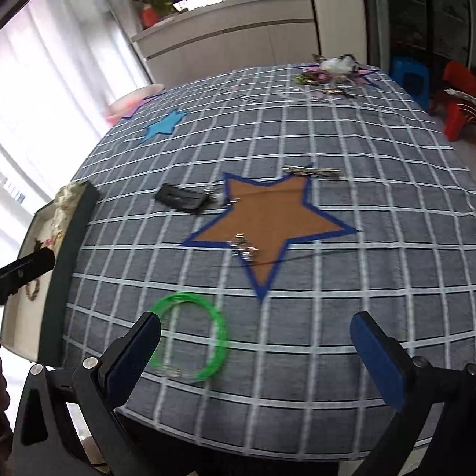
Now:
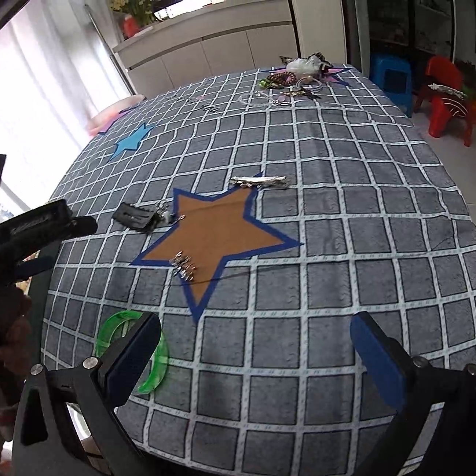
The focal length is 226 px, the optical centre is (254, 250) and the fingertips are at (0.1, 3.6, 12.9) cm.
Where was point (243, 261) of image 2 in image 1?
[306, 244]
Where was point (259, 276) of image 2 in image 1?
[324, 259]
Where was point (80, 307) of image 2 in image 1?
[115, 290]
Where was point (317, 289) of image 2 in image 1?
[375, 272]
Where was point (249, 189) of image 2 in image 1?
[303, 177]
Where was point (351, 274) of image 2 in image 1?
[402, 260]
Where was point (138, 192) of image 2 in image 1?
[180, 174]
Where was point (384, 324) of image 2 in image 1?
[429, 305]
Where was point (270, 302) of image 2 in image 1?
[335, 283]
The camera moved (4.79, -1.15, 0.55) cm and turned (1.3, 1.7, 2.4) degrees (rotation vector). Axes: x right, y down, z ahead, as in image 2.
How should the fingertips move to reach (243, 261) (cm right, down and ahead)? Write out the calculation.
In image 1: (306, 244)
Lens distortion: small
Without the rotation = (306, 244) rotated by (-1.3, -1.7, -2.4) degrees = (299, 247)
Parallax in x = 299 - 243 = 56 px
Pixels from centre = 299 - 254 = 45 px
Depth = (focal length · move right - pixels from centre · move ahead) / parallax = (226 · 4.79 - 45 · 0.55) / 56 = (1082.54 - 24.75) / 56 = 1057.79 / 56 = 18.9 cm
Right of the camera = (x - centre x) · depth / focal length = (243 - 254) · 18.9 / 226 = -0.9 cm
Down from the camera = (y - centre y) · depth / focal length = (261 - 250) · 18.9 / 226 = 0.9 cm
Offset = (right, down, depth) - fingertips = (-0.9, 0.9, 18.9) - (0.1, 3.6, 12.9) = (-1.0, -2.7, 6.0) cm
Between the fingers? no
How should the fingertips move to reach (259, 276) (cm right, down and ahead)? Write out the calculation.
In image 1: (324, 259)
Lens distortion: small
Without the rotation = (324, 259) rotated by (-1.3, -1.7, -2.4) degrees = (317, 261)
Parallax in x = 317 - 259 = 58 px
Pixels from centre = 317 - 254 = 63 px
Depth = (focal length · move right - pixels from centre · move ahead) / parallax = (226 · 4.79 - 63 · 0.55) / 58 = (1082.54 - 34.65) / 58 = 1047.89 / 58 = 18.1 cm
Right of the camera = (x - centre x) · depth / focal length = (259 - 254) · 18.1 / 226 = 0.4 cm
Down from the camera = (y - centre y) · depth / focal length = (276 - 250) · 18.1 / 226 = 2.1 cm
Offset = (right, down, depth) - fingertips = (0.4, 2.1, 18.1) - (0.1, 3.6, 12.9) = (0.3, -1.5, 5.2) cm
Between the fingers? no
